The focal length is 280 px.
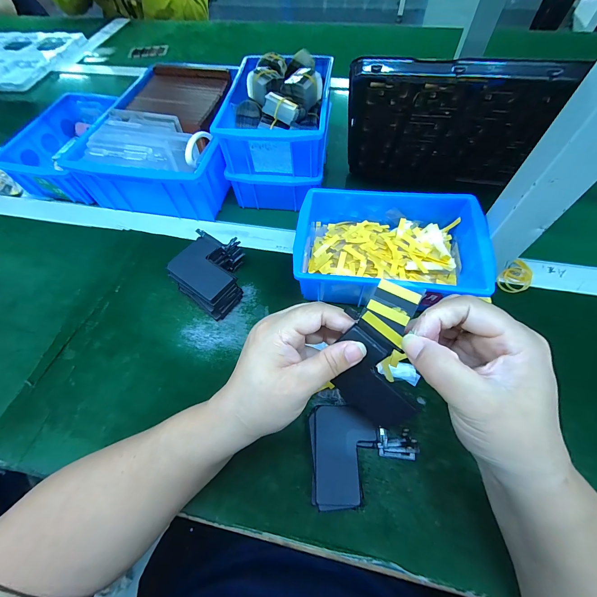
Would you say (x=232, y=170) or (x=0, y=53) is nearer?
(x=232, y=170)

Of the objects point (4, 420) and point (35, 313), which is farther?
point (35, 313)

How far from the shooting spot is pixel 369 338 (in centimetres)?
18.9

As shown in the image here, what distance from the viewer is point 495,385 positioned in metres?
0.146

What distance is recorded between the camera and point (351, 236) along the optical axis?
1.175ft

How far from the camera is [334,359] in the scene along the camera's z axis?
188mm

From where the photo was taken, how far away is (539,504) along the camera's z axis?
0.494 feet

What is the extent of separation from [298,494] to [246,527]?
0.162 ft

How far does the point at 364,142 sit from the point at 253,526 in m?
0.443

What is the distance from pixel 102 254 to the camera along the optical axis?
1.302ft

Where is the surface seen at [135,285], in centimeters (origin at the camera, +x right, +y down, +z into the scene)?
(-21.2, -1.7, 36.8)

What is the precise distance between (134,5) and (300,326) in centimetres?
131.1

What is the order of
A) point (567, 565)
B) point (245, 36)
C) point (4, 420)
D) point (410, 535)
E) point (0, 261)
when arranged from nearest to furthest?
1. point (567, 565)
2. point (410, 535)
3. point (4, 420)
4. point (0, 261)
5. point (245, 36)

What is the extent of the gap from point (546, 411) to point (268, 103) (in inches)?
15.44

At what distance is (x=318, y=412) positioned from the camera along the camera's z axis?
0.263m

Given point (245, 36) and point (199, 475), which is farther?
point (245, 36)

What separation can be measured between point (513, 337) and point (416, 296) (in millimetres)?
60

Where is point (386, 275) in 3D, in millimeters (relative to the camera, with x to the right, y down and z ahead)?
(101, -27, 326)

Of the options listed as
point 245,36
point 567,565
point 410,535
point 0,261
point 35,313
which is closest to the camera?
point 567,565

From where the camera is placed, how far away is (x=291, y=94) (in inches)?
14.08

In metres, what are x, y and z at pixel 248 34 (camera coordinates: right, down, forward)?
(-0.136, -0.714, 0.765)

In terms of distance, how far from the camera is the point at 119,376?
1.005 feet

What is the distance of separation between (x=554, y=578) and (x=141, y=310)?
41.3 cm
